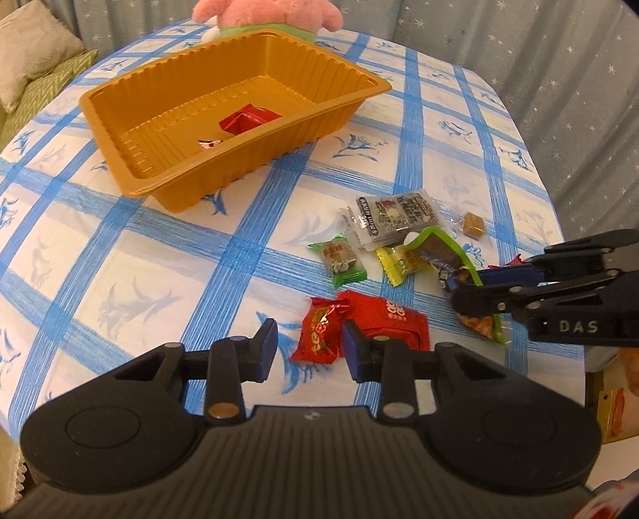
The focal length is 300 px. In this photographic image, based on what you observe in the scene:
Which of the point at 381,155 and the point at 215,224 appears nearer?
the point at 215,224

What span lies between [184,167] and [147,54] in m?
0.47

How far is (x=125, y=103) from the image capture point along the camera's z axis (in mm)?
254

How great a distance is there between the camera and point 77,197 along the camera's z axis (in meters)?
0.22

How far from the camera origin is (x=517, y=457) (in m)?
0.04

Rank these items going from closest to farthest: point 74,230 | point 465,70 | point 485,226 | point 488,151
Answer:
point 74,230 → point 485,226 → point 488,151 → point 465,70

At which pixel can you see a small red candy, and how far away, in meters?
(319, 337), 0.168 meters

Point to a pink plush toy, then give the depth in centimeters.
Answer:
(271, 14), 32.2 centimeters

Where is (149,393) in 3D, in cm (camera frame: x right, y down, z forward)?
(-4.0, 3.5, 6.0)

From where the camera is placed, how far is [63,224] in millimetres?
204

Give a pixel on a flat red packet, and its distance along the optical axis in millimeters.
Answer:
(395,321), 175 millimeters

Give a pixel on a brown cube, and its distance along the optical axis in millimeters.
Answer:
(473,224), 247 millimeters

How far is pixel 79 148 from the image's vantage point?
0.26 metres

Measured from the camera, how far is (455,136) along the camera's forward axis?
347 mm

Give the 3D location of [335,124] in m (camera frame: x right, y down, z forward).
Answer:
(0.024, -0.135, 0.292)

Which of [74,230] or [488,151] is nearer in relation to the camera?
[74,230]

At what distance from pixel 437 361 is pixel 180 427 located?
0.08m

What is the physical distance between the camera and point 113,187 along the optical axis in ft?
0.77

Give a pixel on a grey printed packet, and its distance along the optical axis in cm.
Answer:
(393, 220), 22.4 cm

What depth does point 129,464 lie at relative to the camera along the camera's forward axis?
0.122ft

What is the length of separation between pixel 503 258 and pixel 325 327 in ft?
0.65

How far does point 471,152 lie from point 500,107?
0.870ft
